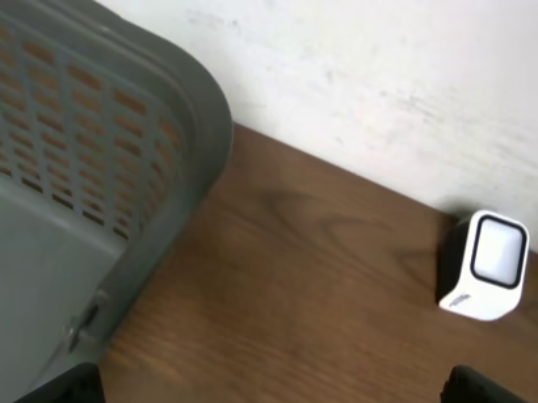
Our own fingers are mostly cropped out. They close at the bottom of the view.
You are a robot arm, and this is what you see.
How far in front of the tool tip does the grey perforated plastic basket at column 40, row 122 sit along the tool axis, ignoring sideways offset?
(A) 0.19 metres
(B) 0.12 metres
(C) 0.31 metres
(C)

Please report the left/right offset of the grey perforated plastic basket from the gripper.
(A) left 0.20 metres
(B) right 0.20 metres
(A)

